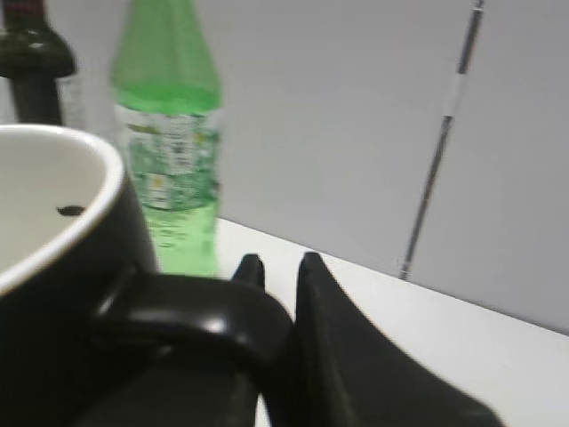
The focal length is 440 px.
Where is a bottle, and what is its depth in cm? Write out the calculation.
Location: (166, 86)
Endpoints: (117, 137), (219, 137)
Apparent size = 219 - 117 = 102 px
Real size ≈ 5.6 cm
Depth = focal length × real size / apparent size = 440 × 5.6 / 102 = 24.2 cm
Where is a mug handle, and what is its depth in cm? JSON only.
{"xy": [229, 318], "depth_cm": 7.1}
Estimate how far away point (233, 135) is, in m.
0.389
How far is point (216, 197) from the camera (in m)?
0.272
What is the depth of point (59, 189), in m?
0.115
